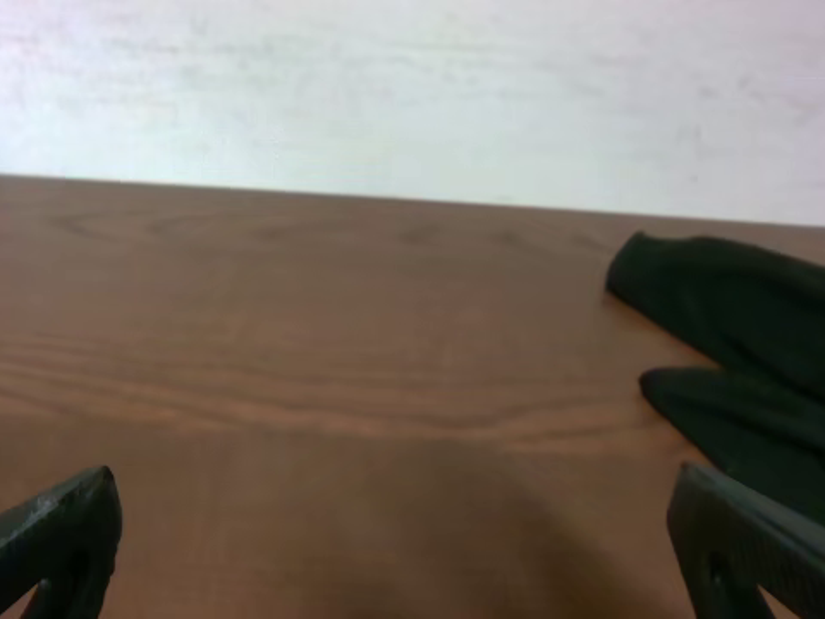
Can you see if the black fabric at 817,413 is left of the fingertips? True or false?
False
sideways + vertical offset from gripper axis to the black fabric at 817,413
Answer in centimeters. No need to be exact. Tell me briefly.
Go 26 centimetres to the right and 13 centimetres down.
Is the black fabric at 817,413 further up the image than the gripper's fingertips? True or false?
True.
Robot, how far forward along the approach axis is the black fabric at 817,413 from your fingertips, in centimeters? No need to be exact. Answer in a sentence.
The forward distance from the fingertips along the gripper's axis to the black fabric at 817,413 is 21 centimetres.
